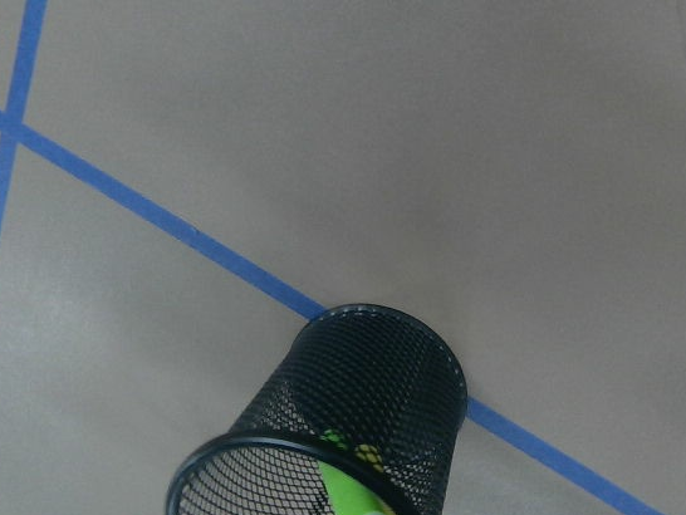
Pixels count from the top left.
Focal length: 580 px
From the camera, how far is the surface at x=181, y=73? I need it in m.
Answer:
around 0.237 m
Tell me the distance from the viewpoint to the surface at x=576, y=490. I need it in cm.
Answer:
around 24.7 cm
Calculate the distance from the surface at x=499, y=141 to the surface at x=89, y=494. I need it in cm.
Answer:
around 31.0 cm
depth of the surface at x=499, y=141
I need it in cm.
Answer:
around 20.9 cm
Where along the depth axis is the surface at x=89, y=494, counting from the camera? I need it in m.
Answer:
around 0.348 m
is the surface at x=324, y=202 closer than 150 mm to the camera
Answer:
no
